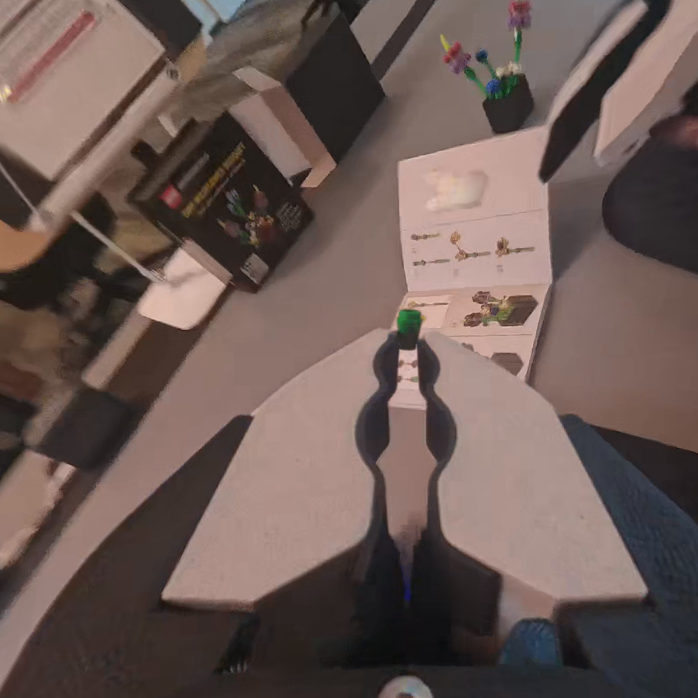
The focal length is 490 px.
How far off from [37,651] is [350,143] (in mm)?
605

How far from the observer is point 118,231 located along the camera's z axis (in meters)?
3.35

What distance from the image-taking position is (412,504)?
292mm

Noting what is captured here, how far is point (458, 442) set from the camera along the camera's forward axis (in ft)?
0.28

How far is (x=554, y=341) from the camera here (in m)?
0.29

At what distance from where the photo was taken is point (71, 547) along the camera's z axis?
485mm

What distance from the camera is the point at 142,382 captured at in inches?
22.78

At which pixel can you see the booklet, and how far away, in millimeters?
(475, 244), 347 millimeters

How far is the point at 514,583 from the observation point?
0.200 feet

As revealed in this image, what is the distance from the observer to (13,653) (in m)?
0.45

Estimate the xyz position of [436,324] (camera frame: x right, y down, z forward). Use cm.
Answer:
(6.9, -1.7, 35.5)

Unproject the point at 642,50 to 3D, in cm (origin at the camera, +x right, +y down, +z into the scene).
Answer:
(10.8, -10.7, 16.9)
